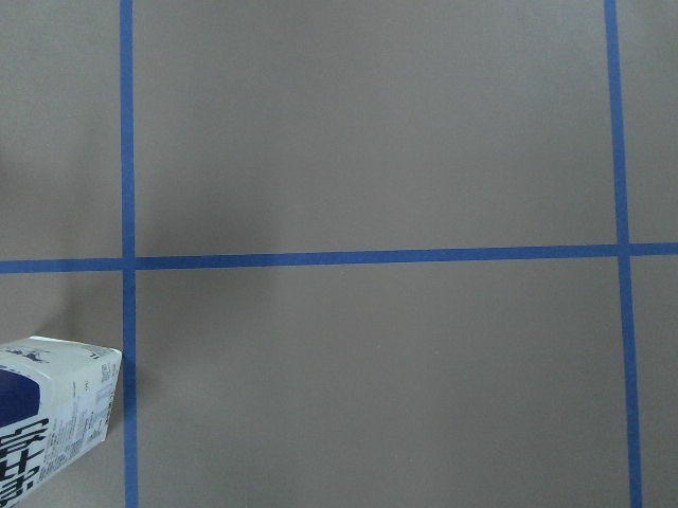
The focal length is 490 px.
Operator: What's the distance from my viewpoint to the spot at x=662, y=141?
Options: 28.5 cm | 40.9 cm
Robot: 40.9 cm
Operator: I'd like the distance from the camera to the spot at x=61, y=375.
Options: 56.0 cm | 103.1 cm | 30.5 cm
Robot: 30.5 cm
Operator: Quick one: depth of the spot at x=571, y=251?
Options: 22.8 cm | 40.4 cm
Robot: 40.4 cm
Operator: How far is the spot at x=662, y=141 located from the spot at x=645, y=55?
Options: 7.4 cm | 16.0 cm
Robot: 7.4 cm
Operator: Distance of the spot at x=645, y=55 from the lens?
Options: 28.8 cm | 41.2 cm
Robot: 41.2 cm
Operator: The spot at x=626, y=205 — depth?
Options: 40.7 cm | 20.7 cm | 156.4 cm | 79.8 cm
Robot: 40.7 cm
